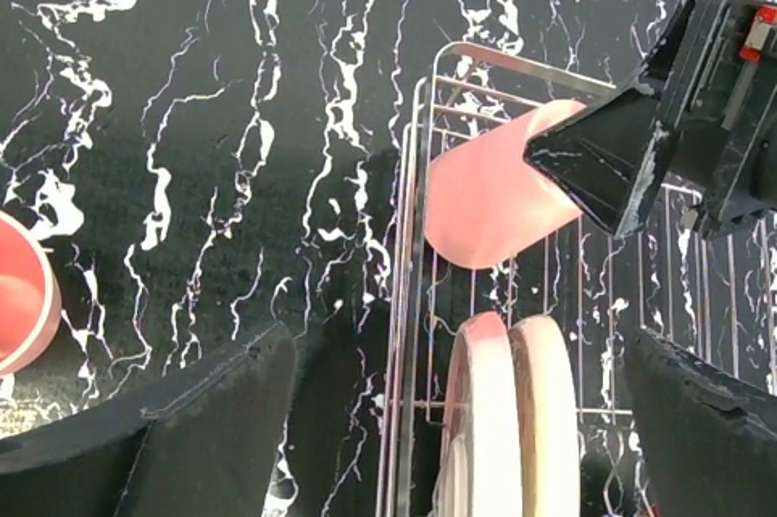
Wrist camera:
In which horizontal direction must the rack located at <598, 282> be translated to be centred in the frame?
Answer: left
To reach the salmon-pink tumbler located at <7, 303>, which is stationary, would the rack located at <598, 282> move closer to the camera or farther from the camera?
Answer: closer
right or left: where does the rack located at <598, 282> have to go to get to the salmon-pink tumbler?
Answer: left
